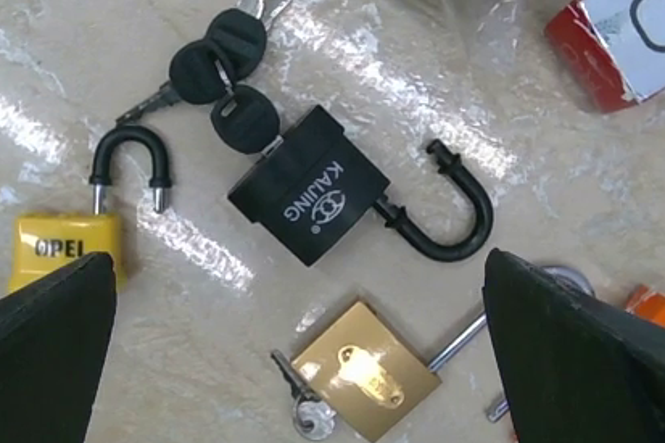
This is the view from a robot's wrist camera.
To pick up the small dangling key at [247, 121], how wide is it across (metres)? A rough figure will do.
Approx. 0.03 metres
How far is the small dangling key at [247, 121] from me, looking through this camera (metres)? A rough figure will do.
Approx. 0.27 metres
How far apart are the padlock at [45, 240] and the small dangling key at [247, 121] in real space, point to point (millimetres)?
Approx. 101 millimetres
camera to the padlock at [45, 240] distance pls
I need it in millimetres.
Approx. 273 millimetres
